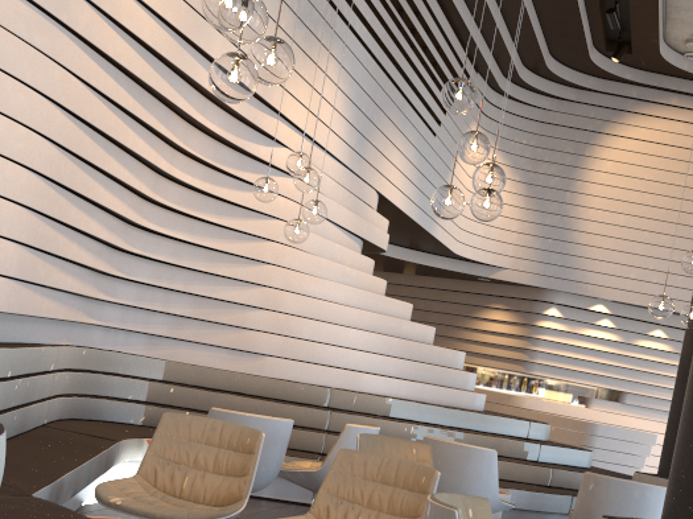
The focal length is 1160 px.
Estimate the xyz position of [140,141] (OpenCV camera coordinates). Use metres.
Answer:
(-1.26, -0.71, 7.28)

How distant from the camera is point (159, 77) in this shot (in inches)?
280

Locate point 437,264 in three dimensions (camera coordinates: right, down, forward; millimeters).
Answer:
(1319, 86, 16948)

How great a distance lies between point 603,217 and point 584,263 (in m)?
0.72

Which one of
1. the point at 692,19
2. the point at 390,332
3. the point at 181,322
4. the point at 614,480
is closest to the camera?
the point at 614,480

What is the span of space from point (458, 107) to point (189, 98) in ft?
8.67

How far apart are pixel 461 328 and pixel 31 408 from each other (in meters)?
12.0

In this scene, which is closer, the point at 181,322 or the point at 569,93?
the point at 181,322

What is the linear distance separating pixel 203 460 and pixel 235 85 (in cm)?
223

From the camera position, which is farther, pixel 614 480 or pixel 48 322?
pixel 48 322

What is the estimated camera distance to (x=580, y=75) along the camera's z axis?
55.5ft

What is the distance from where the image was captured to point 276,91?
345 inches

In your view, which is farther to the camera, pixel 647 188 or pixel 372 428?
pixel 647 188

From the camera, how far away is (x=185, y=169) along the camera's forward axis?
818 centimetres

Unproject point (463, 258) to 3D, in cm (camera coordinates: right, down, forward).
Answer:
(168, -1, 1677)

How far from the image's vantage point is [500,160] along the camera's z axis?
55.7 feet

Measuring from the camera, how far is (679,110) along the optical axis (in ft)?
56.0

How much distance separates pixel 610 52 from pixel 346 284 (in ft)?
24.9

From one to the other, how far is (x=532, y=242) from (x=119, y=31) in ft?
37.0

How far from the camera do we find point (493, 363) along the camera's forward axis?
18.0 m

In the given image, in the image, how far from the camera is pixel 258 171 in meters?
9.01

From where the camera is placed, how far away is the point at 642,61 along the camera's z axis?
16521mm

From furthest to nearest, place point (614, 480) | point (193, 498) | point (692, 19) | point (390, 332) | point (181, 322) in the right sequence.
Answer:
1. point (692, 19)
2. point (390, 332)
3. point (181, 322)
4. point (614, 480)
5. point (193, 498)
